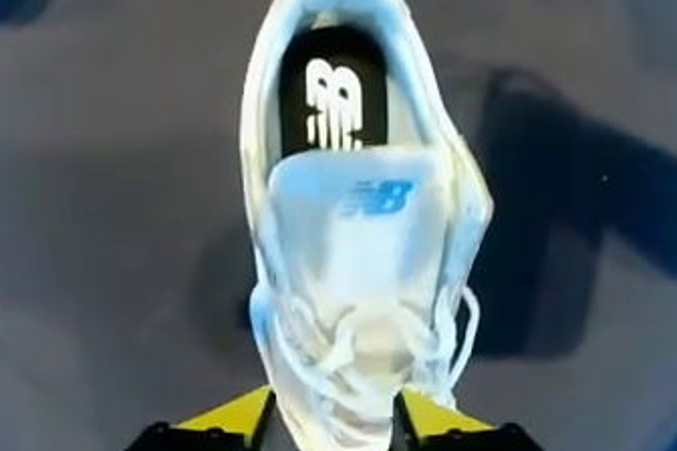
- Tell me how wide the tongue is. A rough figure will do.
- 6 cm
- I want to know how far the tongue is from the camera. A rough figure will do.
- 15 cm
